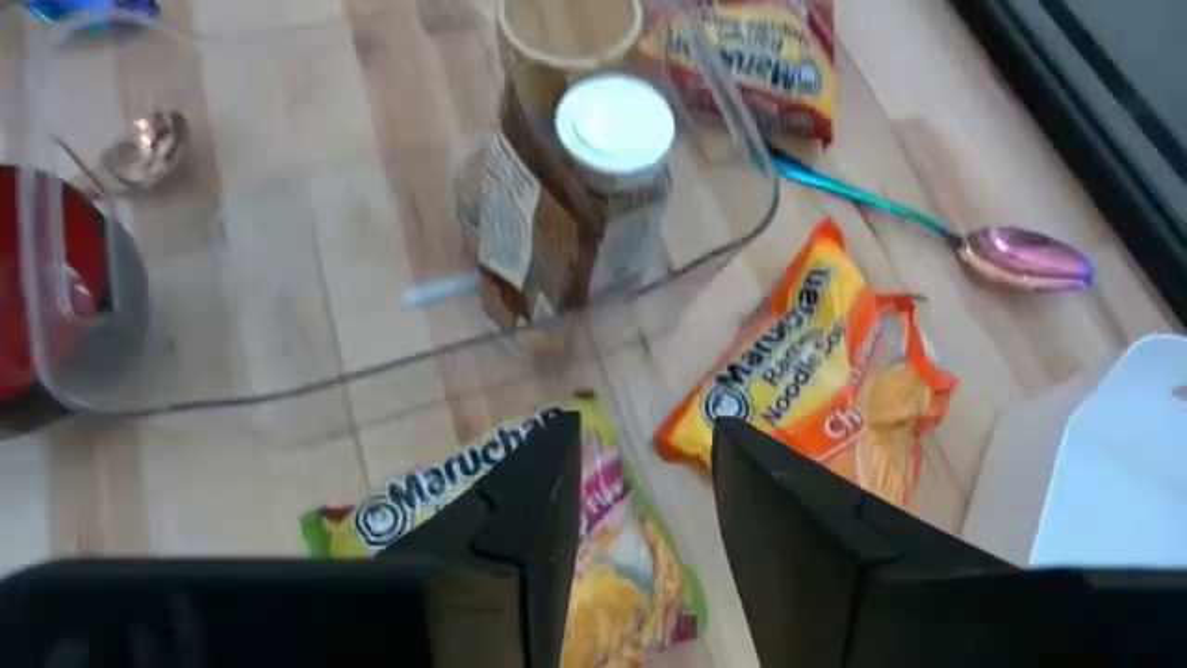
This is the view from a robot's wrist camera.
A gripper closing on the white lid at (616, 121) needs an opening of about 4.5 cm.
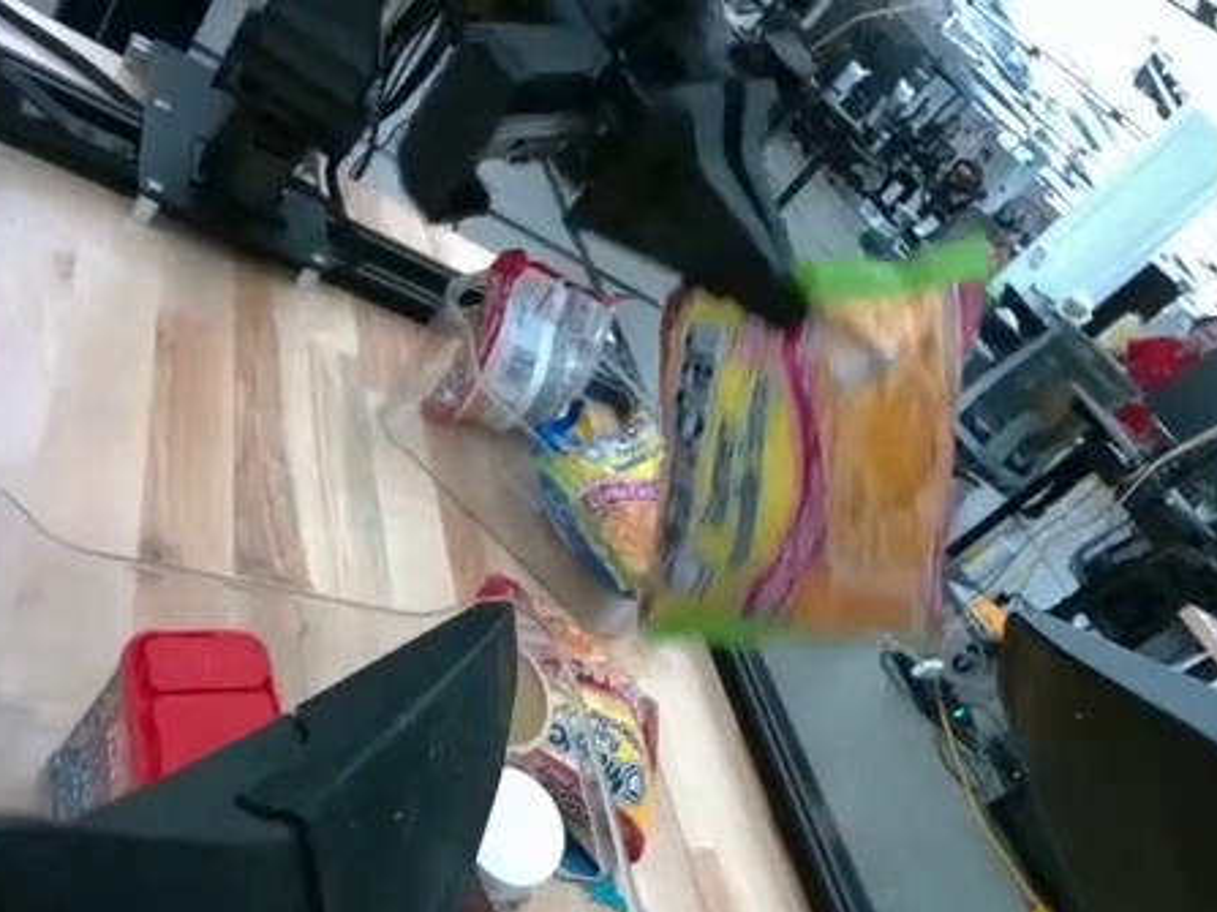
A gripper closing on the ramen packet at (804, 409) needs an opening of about 9.3 cm.
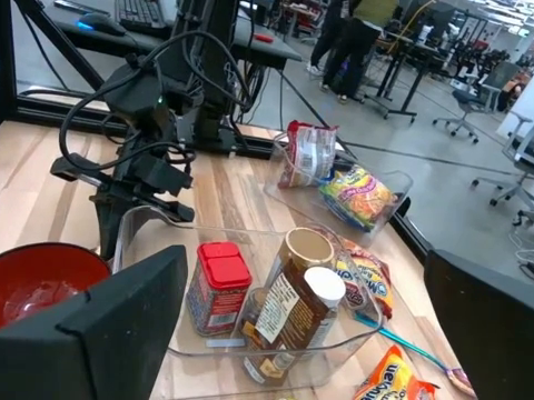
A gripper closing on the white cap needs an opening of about 4.4 cm.
